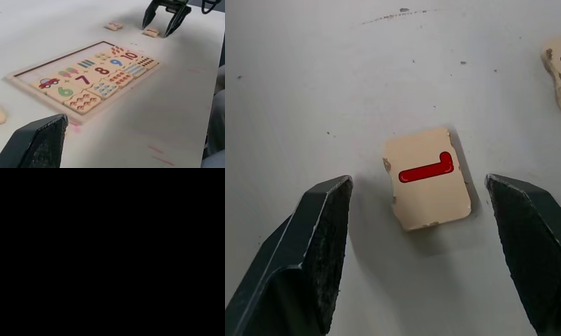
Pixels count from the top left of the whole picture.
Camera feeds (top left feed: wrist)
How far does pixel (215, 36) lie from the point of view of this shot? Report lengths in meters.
0.547 meters
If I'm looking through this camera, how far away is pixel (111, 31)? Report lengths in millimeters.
496 millimeters
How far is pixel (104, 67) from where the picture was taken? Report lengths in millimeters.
354 millimeters
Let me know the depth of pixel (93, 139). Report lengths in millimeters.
235 millimeters
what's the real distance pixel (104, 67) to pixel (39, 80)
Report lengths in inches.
3.7 inches
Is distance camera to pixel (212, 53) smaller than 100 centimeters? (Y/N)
Y
